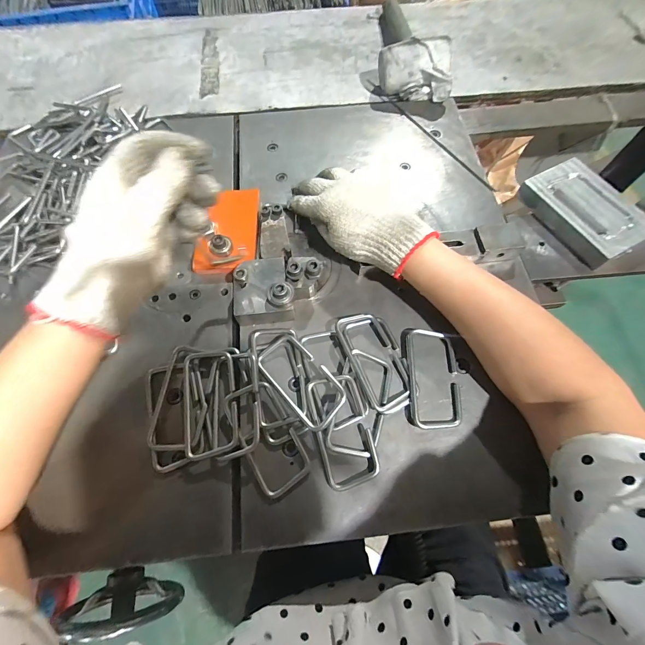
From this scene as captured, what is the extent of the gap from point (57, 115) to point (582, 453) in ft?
2.598

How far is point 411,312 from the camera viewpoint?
37.9cm

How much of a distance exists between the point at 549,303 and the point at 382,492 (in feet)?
1.074

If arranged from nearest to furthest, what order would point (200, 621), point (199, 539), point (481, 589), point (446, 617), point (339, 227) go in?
1. point (446, 617)
2. point (199, 539)
3. point (339, 227)
4. point (481, 589)
5. point (200, 621)

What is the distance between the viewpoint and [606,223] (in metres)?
0.402

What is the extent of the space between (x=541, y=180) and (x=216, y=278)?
0.442m

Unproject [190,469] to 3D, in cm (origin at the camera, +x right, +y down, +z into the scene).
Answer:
(-12.8, 14.3, 31.6)

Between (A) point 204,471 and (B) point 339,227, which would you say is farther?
(B) point 339,227

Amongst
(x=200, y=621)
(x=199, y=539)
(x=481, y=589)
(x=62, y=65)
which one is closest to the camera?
(x=199, y=539)

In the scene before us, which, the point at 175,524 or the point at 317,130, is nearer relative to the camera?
the point at 175,524

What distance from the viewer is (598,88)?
23.00 inches

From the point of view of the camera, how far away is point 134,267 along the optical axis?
0.240 metres

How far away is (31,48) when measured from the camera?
0.613m

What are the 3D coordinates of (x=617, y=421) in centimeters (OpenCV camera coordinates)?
(22.7, 7.6, 25.1)

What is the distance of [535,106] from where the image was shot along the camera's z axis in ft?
1.773

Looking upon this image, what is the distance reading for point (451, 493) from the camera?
0.310 m

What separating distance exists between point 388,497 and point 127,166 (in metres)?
0.349

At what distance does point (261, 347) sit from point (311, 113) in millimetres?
393

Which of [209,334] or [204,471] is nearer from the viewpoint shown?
[204,471]

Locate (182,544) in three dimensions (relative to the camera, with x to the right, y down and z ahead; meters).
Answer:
(-0.126, 0.200, 0.292)

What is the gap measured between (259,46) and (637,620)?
0.854 meters

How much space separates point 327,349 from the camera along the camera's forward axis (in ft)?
1.195

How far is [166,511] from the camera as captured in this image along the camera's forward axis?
302mm
